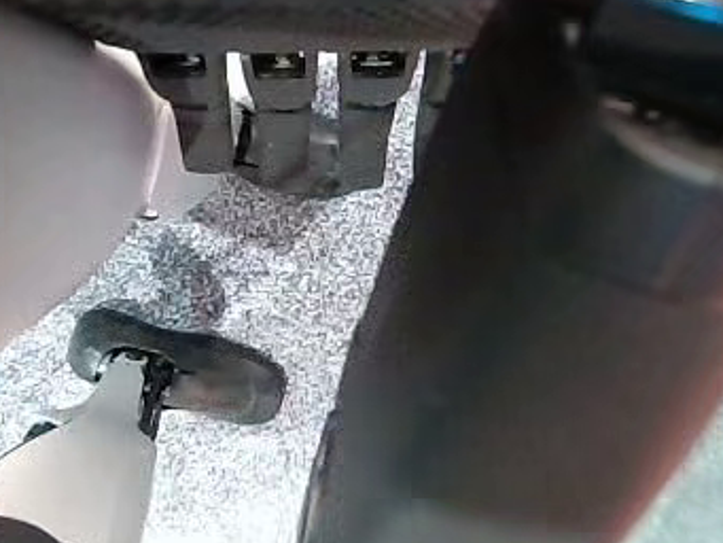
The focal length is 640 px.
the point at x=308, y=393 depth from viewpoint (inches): 25
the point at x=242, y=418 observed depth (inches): 24
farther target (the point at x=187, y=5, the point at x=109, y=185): point at x=109, y=185
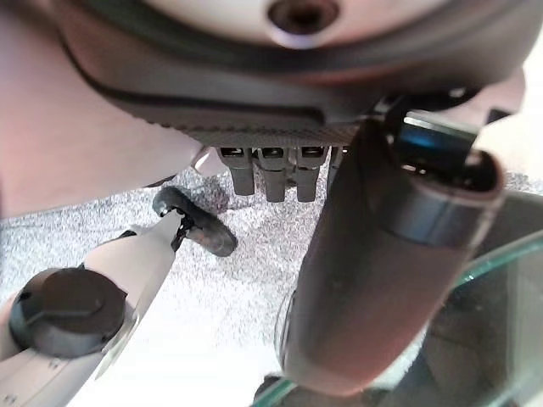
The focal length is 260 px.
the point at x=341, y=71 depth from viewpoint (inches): 2
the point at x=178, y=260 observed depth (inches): 24
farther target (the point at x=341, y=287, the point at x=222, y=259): point at x=222, y=259
